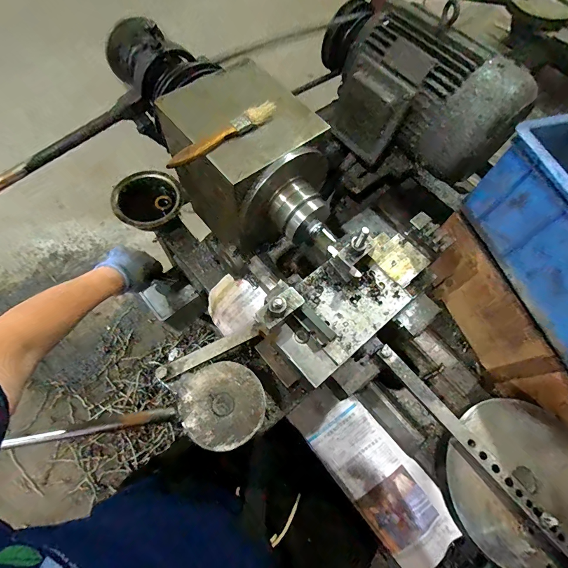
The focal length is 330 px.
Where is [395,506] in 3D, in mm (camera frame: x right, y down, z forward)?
(163, 325, 484)

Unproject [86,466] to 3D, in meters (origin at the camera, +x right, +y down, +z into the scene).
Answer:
(-0.663, 0.612, 1.110)

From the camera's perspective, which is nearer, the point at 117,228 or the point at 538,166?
the point at 538,166

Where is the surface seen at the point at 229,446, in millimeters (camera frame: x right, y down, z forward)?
(-62, 185, 377)

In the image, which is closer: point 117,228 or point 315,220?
point 315,220

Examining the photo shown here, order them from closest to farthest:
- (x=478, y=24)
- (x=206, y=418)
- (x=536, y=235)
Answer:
(x=206, y=418)
(x=536, y=235)
(x=478, y=24)

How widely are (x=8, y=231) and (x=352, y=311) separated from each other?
1549 mm

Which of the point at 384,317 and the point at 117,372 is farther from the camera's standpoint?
the point at 117,372

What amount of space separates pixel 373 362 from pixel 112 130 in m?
1.404

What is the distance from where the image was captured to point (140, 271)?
0.627m

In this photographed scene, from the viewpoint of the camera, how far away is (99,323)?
1.336 m

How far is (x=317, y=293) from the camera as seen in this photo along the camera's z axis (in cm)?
42.9

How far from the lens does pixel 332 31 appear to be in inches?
24.77

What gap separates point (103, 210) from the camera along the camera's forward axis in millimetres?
1609

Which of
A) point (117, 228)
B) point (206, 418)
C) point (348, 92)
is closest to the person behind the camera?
point (206, 418)

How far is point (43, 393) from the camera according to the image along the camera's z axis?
1.189 metres

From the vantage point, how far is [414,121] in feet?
1.860

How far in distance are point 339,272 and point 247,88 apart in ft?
1.002

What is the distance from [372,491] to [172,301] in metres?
0.494

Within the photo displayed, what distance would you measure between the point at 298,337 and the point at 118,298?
1172 millimetres

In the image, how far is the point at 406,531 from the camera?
0.471 meters

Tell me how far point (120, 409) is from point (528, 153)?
1.342m

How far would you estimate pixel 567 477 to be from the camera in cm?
41.3
